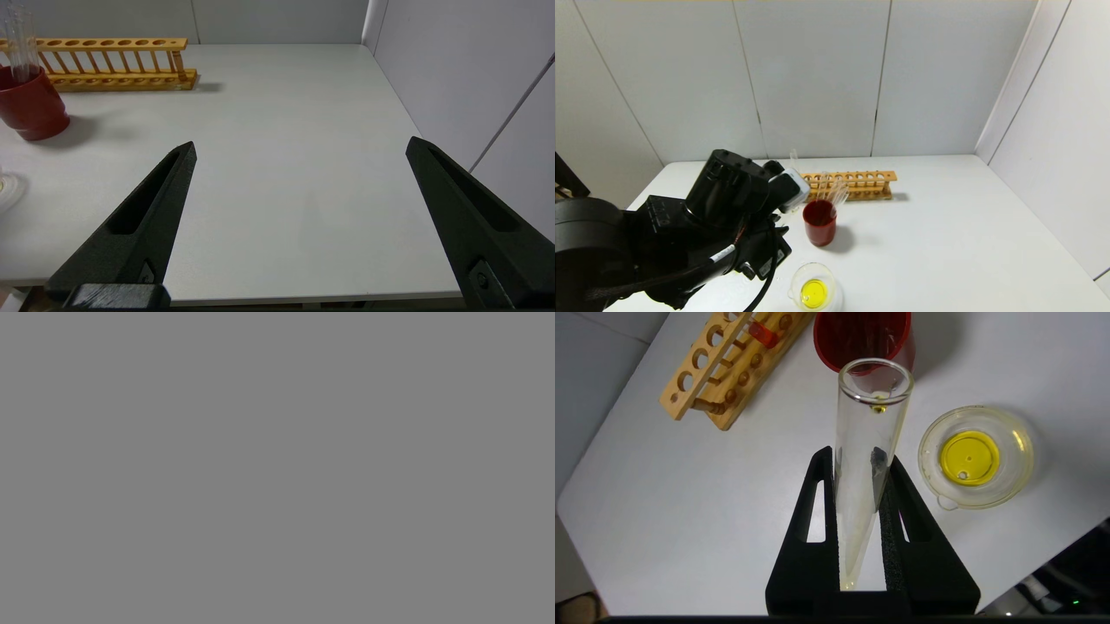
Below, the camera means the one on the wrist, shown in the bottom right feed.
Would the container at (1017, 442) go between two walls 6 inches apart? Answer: yes
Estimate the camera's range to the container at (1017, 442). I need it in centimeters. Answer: about 25.4 centimeters
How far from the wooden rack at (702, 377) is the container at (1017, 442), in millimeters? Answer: about 314 millimeters
